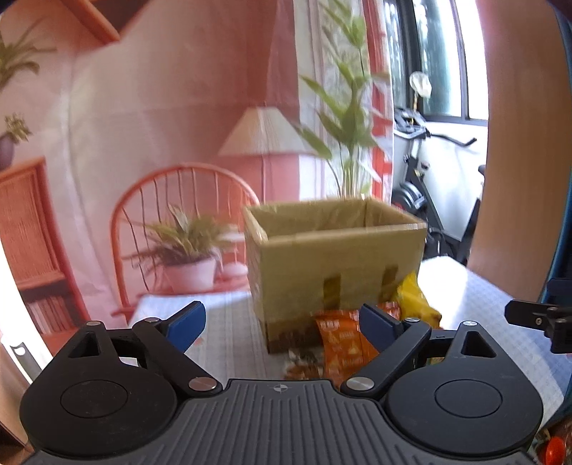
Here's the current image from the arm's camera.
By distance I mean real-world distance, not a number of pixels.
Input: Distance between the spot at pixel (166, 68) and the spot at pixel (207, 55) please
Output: 10.3 cm
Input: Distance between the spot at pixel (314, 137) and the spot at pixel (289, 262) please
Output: 47.1 cm
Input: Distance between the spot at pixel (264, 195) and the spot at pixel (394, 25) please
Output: 213.5 cm
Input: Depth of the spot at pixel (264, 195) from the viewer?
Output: 70.1 cm
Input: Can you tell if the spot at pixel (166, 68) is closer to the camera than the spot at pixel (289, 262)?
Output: no
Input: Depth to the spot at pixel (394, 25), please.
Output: 153.3 cm
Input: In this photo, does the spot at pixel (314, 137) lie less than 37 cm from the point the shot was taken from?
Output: no
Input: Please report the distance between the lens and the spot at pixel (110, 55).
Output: 40.0 cm
